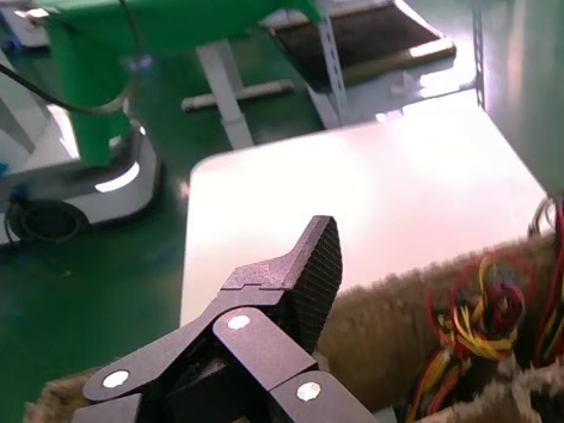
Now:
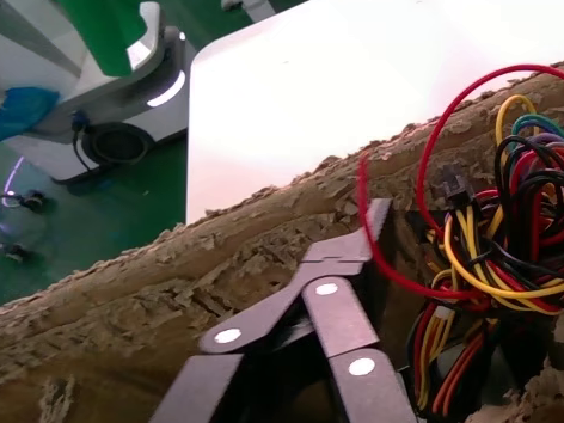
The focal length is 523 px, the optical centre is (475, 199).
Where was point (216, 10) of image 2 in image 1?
[175, 109]
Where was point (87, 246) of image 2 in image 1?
out of view
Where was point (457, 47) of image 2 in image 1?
[418, 195]
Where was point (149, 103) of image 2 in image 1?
[97, 187]
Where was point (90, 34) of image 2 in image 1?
[83, 126]
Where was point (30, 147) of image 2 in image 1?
out of view
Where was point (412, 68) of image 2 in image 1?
[382, 206]
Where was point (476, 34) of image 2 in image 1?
[433, 188]
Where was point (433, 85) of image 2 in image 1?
[397, 222]
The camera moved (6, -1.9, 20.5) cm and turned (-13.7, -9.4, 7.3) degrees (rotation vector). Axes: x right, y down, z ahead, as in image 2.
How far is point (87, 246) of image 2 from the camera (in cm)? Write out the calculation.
Match in image 1: out of view, so can't triangulate
Estimated depth ≈ 164.7 cm
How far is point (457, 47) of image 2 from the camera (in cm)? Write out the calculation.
Match in image 1: (418, 195)
Lens distortion: small
Without the rotation = (418, 195) rotated by (13.7, 9.4, -7.3) degrees = (496, 70)
Parallax in x = 496 - 457 = 39 px
Pixels from centre = 496 - 475 = 21 px
Depth = (focal length · move right - pixels from centre · move ahead) / parallax = (523 · 6 - 21 · 20.5) / 39 = (3138 - 430.5) / 39 = 2707.5 / 39 = 69.4 cm
